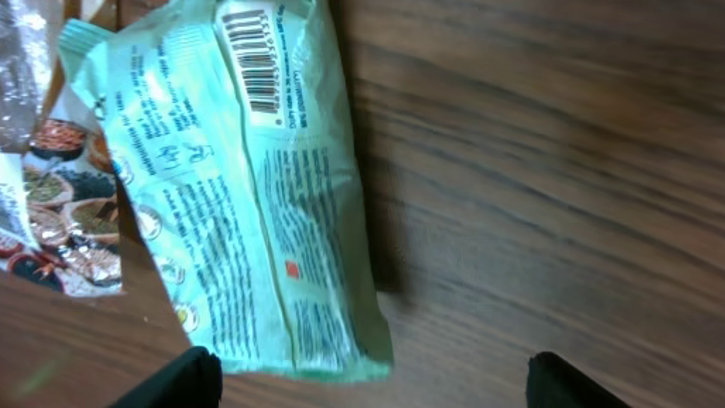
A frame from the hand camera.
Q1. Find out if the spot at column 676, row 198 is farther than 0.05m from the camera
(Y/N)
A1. Y

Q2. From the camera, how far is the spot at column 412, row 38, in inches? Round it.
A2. 4in

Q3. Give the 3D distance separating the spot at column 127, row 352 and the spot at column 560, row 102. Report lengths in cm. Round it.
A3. 24cm

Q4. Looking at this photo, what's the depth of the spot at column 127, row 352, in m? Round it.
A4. 0.25m

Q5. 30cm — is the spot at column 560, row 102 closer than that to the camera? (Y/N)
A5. Y

